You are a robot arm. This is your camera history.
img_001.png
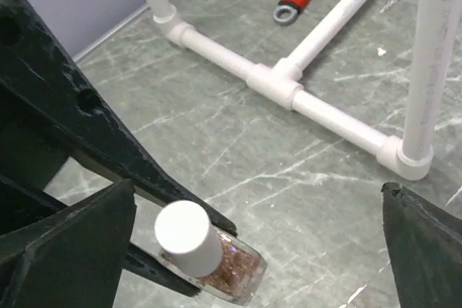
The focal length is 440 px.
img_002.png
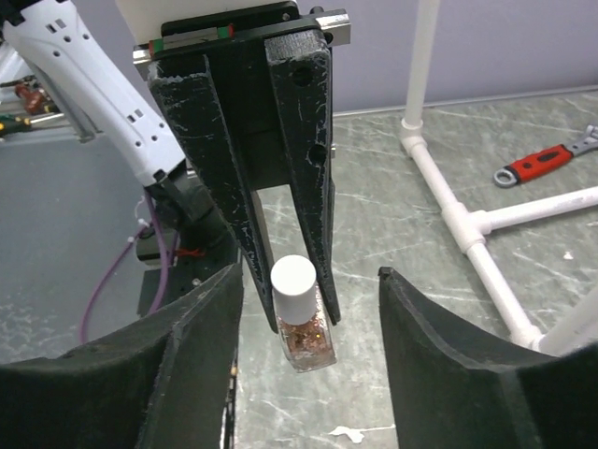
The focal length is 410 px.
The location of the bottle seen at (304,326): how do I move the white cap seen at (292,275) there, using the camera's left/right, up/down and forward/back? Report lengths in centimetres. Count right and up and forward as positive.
0.2, -2.5, 2.7
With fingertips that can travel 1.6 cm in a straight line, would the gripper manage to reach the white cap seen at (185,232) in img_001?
No.
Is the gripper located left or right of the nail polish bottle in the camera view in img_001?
right
